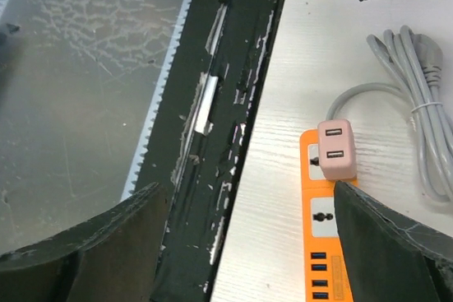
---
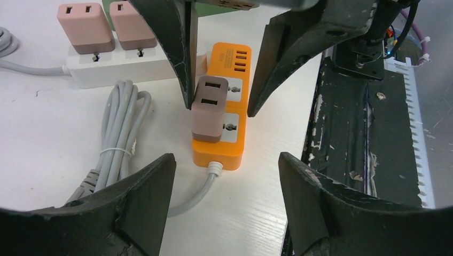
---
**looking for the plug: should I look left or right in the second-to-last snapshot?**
right

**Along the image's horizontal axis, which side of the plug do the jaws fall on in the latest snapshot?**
right

